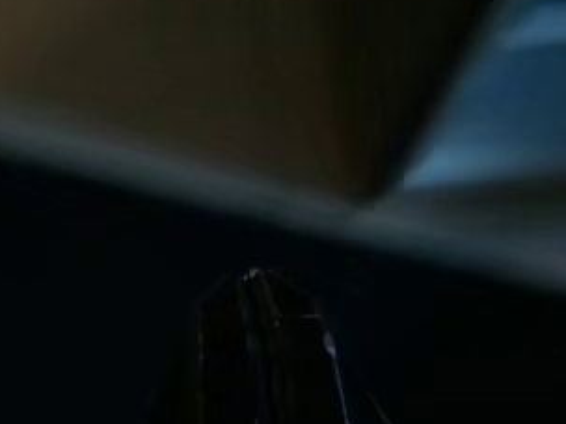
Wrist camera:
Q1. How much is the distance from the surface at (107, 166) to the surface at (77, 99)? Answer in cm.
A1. 8.3 centimeters

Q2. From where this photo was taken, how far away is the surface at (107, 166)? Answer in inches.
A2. 29.6 inches

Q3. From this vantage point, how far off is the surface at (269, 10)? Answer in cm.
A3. 79.6 centimeters

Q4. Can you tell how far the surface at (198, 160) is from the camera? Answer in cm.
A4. 75.4 centimeters

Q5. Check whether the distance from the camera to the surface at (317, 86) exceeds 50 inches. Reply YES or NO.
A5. NO

